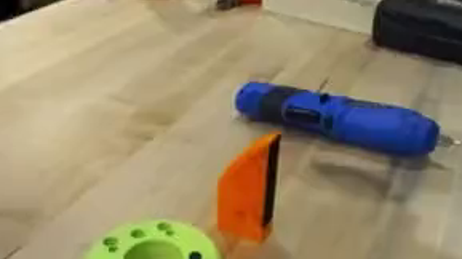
Q1. What's the z-distance of the screwdriver located at [389, 128] from the camera? Roughly is fine.
A1. The screwdriver located at [389, 128] sits about 22 inches away.

Q2. 1 inch of clearance, enough for the screwdriver located at [389, 128]? Reply YES or NO.
A2. NO.

Q3. How long is the screwdriver located at [389, 128]? Roughly is fine.
A3. 9 inches end to end.

